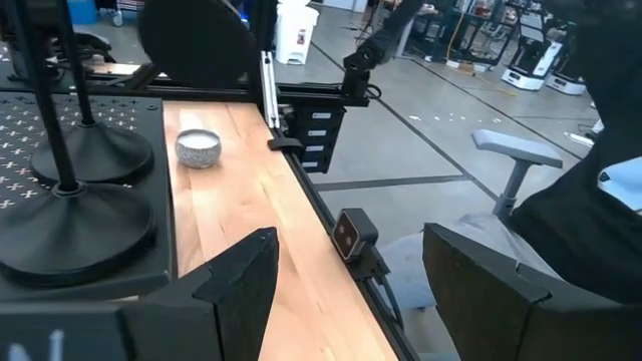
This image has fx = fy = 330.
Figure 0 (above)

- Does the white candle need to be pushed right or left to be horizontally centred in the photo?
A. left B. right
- B. right
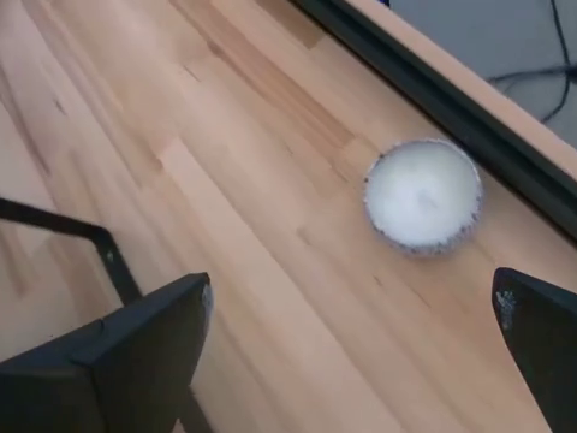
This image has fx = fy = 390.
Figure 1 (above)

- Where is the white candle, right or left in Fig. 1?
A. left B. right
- B. right
